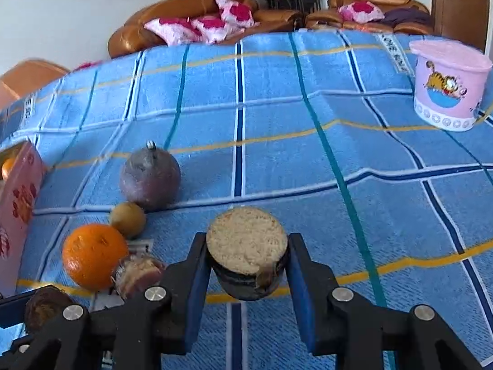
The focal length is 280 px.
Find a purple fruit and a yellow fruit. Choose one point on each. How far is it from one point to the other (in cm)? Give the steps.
Purple fruit: at (150, 172), depth ≈ 19.2 cm
Yellow fruit: at (128, 217), depth ≈ 18.4 cm
Difference across the image ≈ 3.6 cm
Depth difference = 19.2 - 18.4 = 0.8 cm
Distance = √(difference across the image² + depth difference²) = √(3.6² + 0.8²) = 3.7 cm
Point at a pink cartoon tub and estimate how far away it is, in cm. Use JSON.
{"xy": [452, 72], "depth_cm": 21.2}
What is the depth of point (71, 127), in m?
0.35
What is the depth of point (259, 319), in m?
0.14
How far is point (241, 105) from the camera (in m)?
0.33
